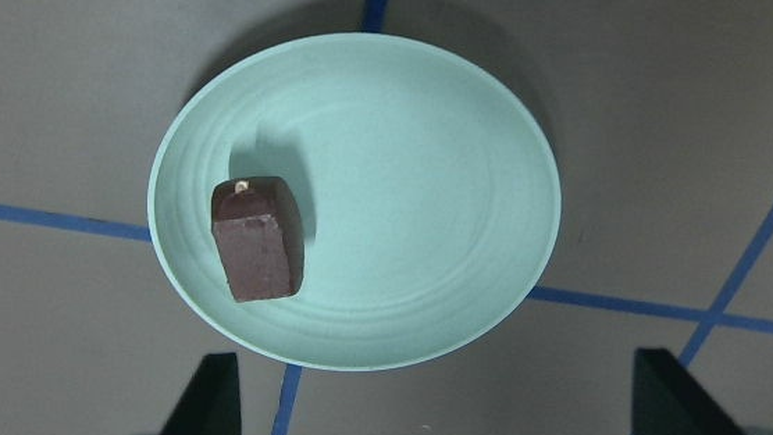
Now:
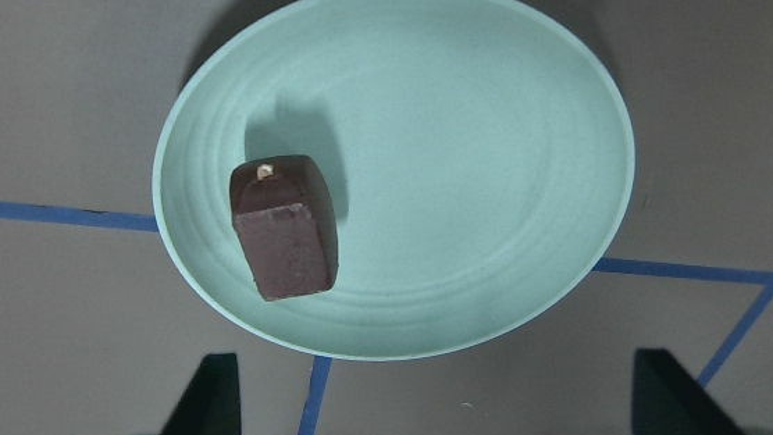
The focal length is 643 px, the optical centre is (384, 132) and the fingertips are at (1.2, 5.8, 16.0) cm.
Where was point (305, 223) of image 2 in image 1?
[273, 232]
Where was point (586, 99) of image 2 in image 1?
[519, 141]
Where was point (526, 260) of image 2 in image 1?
[474, 284]
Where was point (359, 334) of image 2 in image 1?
[324, 345]
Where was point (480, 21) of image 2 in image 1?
[428, 71]
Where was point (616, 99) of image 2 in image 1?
[540, 141]
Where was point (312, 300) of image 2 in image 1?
[281, 311]
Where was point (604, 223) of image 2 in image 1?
[538, 252]
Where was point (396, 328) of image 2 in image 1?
[359, 342]
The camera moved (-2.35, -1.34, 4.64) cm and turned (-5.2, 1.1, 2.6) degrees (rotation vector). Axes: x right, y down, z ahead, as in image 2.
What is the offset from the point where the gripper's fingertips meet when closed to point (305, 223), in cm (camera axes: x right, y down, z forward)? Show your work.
Same point in image 1: (273, 232)
Lens distortion: small
Corrected for the turn = (273, 232) rotated by (5.2, -1.1, -2.6) degrees = (265, 178)
Parallax in y = 178 - 223 = -45 px
Pixels from centre = 178 - 132 = 46 px
Depth = (focal length · move down - pixels from centre · move ahead) / parallax = (643 · (-1.34) - 46 · 4.64) / (-45) = (-861.62 - 213.44) / (-45) = -1075.06 / (-45) = 23.9 cm
Right of the camera = (x - centre x) · depth / focal length = (305 - 384) · 23.9 / 643 = -2.9 cm
Down from the camera = (y - centre y) · depth / focal length = (223 - 132) · 23.9 / 643 = 3.4 cm
From the fingertips = (right, down, depth) - fingertips = (-2.9, 3.4, 23.9) - (1.2, 5.8, 16.0) = (-4.1, -2.4, 7.9) cm
Would the fingertips close on that exact spot? no
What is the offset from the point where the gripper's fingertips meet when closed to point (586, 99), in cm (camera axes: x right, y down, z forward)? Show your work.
Same point in image 1: (519, 141)
Lens distortion: small
Corrected for the turn = (519, 141) rotated by (5.2, -1.1, -2.6) degrees = (506, 77)
Parallax in x = 506 - 586 = -80 px
Pixels from centre = 506 - 384 = 122 px
Depth = (focal length · move right - pixels from centre · move ahead) / parallax = (643 · (-2.35) - 122 · 4.64) / (-80) = (-1511.05 - 566.08) / (-80) = -2077.13 / (-80) = 26.0 cm
Right of the camera = (x - centre x) · depth / focal length = (586 - 384) · 26.0 / 643 = 8.2 cm
Down from the camera = (y - centre y) · depth / focal length = (99 - 132) · 26.0 / 643 = -1.3 cm
From the fingertips = (right, down, depth) - fingertips = (8.2, -1.3, 26.0) - (1.2, 5.8, 16.0) = (7.0, -7.1, 10.0) cm
Would the fingertips close on that exact spot? no
